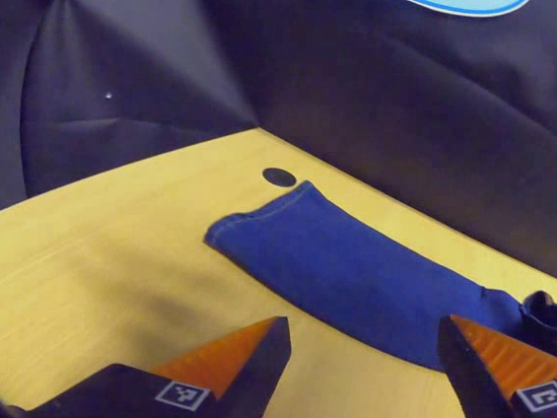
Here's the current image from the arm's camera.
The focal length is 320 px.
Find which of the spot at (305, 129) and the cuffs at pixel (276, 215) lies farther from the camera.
spot at (305, 129)
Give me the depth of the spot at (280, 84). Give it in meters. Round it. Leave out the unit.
0.48
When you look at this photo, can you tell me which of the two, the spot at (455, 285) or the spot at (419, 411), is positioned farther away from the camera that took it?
spot at (455, 285)
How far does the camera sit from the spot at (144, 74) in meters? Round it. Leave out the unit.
0.44
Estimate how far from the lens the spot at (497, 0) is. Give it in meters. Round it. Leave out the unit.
0.22
